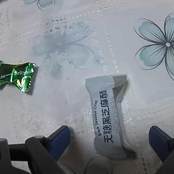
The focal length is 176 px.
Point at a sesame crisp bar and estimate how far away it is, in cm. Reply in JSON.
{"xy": [109, 115], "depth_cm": 15.2}
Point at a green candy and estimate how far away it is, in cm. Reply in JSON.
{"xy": [14, 77], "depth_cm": 17.0}
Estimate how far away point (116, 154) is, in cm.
14.9
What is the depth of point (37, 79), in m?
0.182
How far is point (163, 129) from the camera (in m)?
0.165
